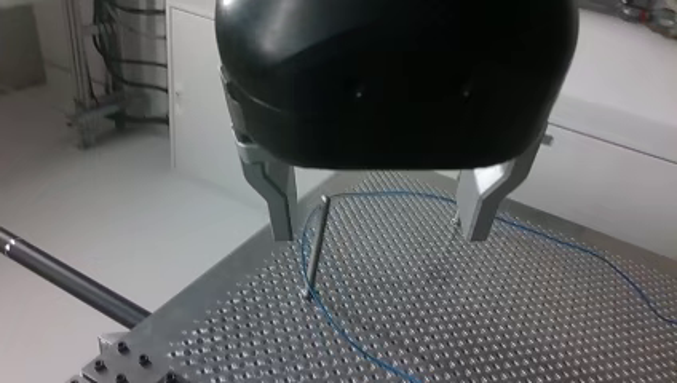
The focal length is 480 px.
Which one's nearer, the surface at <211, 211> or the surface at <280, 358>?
the surface at <280, 358>

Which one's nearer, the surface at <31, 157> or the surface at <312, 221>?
the surface at <312, 221>

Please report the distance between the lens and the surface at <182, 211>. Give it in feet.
6.1 ft

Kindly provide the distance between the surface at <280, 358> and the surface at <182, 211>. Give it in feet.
4.7 ft

